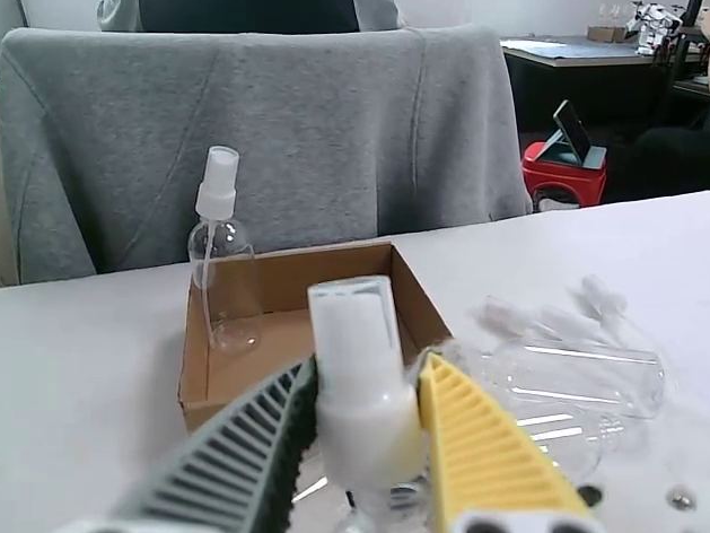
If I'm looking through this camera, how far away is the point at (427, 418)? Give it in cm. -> About 11.4 centimeters.
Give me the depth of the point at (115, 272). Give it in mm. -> About 504 millimeters.
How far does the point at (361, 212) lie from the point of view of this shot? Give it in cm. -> About 51.7 centimeters.
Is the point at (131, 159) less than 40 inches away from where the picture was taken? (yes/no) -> Yes.
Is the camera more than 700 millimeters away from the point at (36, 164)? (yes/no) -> No.
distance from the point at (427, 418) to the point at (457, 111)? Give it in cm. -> About 45.7 centimeters.
